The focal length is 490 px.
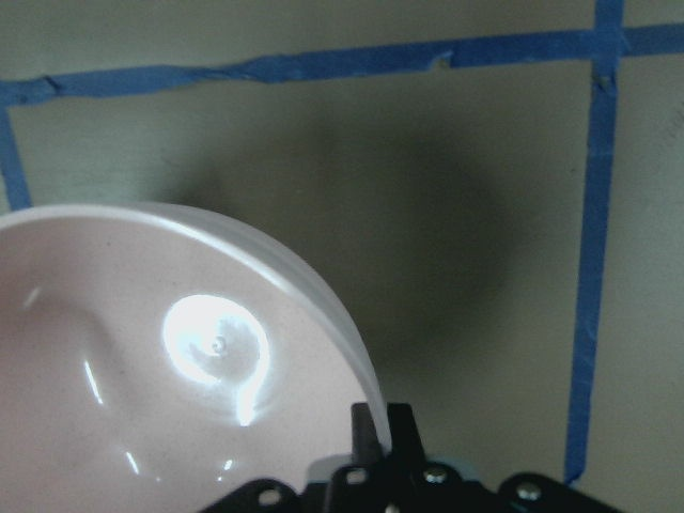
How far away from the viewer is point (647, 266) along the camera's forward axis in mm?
199

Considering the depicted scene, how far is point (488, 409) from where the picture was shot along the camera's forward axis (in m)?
0.22

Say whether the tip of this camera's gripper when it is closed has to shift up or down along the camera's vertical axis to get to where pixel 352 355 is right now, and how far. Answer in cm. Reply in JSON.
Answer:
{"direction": "up", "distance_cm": 3.1}

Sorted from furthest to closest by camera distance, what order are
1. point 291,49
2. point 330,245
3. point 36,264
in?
point 330,245 → point 291,49 → point 36,264

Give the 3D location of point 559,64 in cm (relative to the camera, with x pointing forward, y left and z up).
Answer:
(17.7, -7.6, 6.8)

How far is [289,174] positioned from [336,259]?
39mm

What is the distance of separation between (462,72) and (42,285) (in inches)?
6.45

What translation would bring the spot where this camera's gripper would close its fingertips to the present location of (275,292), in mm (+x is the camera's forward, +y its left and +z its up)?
(25, 38, 45)

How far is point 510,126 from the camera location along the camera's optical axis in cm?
18.4

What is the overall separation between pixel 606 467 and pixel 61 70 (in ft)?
0.95

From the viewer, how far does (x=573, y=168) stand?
0.617 feet

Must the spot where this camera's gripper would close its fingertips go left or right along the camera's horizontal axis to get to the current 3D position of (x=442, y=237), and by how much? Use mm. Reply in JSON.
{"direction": "right", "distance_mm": 27}

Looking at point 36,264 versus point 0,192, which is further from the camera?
point 0,192

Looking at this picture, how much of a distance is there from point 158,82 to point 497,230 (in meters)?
0.14

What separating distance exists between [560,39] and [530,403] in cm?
15.1

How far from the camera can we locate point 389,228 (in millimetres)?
199

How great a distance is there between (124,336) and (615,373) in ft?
0.68

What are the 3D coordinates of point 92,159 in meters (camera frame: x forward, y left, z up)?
(0.197, 0.102, 0.037)

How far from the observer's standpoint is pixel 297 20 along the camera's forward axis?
0.18 m

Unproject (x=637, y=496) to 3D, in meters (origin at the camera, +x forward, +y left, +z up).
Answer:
(0.234, -0.138, -0.116)

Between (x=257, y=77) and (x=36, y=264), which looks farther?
(x=257, y=77)

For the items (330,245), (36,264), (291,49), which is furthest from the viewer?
(330,245)

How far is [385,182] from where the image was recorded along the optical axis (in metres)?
0.19

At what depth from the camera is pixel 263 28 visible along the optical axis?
178mm

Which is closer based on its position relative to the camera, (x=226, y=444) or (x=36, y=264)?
(x=36, y=264)

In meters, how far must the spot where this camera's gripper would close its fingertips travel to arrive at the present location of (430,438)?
0.08

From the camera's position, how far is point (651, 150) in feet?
0.60
